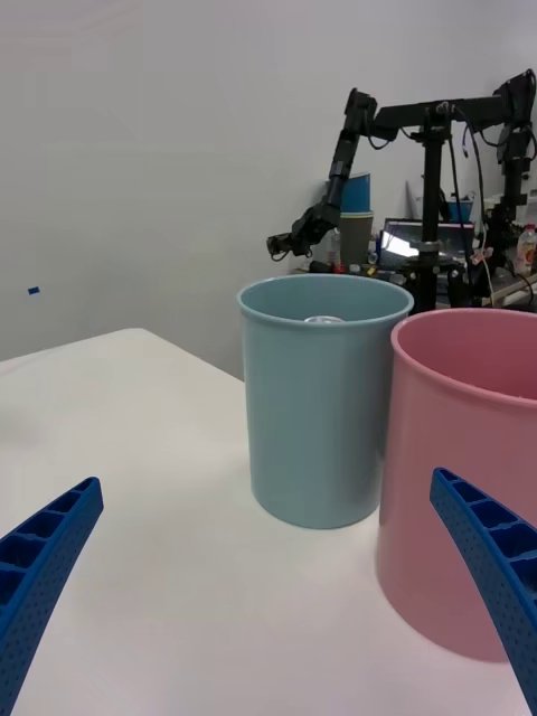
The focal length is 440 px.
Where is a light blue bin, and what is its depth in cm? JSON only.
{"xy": [320, 410], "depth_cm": 37.7}
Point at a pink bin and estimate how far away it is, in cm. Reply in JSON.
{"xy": [476, 458], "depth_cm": 25.6}
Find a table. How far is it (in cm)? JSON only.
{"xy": [144, 470], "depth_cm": 53.0}
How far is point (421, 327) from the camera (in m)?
0.357
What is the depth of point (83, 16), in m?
1.185
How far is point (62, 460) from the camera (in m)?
0.548
